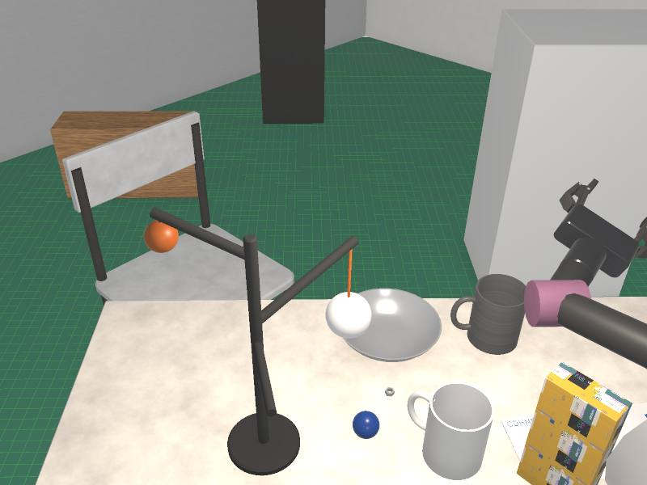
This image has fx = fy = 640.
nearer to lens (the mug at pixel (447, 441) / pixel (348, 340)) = mug at pixel (447, 441)
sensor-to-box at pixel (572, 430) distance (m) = 0.788
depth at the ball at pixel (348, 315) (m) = 0.900
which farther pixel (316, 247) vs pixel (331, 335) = pixel (316, 247)
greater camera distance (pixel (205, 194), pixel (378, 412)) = pixel (205, 194)
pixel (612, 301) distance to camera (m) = 1.204
